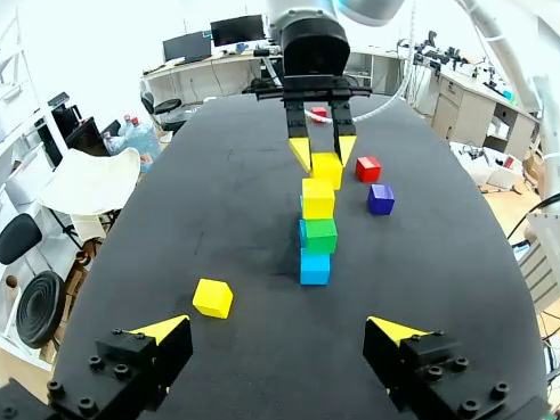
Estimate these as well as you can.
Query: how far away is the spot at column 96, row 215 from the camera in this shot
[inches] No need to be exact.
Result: 36 inches, roughly.
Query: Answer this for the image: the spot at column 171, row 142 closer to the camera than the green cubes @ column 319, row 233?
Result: no
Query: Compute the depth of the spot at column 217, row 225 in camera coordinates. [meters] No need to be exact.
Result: 0.33 meters.
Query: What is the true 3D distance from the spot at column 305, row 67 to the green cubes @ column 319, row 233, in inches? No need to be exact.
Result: I get 7 inches.
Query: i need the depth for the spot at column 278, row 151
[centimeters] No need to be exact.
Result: The spot at column 278, row 151 sits about 46 centimeters away.
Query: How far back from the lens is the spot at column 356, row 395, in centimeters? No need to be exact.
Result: Close to 17 centimeters.
